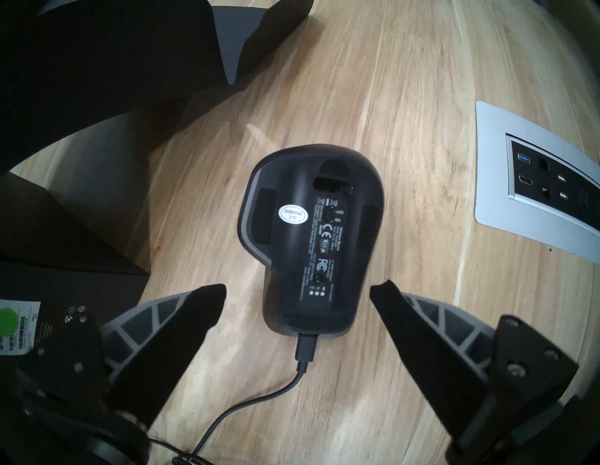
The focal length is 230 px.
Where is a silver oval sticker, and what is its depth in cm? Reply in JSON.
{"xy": [292, 213], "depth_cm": 12.3}
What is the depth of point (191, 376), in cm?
15.6
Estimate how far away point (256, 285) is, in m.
0.166
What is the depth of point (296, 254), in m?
0.124
